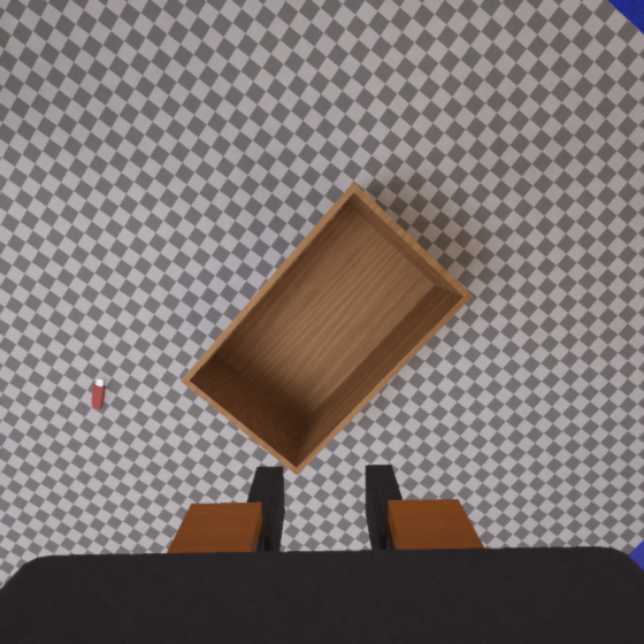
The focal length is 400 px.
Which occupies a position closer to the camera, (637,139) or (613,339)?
(637,139)

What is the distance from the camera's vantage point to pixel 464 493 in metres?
0.433

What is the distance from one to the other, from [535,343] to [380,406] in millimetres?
167

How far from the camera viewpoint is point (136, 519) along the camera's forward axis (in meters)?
0.441

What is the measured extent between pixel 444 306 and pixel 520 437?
7.75 inches

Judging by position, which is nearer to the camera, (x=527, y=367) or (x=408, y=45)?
(x=408, y=45)

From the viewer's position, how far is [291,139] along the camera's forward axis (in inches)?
14.37

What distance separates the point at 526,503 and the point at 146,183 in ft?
1.664

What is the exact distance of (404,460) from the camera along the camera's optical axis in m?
0.426

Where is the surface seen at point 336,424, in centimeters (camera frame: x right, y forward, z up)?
(1.2, 33.2, -8.5)

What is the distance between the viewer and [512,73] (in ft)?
1.160

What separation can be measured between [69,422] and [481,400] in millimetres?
428

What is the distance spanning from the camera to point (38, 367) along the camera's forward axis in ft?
1.338

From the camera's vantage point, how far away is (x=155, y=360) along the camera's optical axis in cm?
40.6

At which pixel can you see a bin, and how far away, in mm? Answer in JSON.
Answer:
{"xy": [327, 331], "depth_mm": 396}

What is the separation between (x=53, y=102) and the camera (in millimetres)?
360

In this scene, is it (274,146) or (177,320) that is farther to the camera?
(177,320)

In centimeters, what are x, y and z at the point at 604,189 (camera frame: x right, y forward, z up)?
(26.2, 37.2, 12.3)

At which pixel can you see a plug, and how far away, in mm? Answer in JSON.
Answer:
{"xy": [98, 393], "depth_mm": 407}
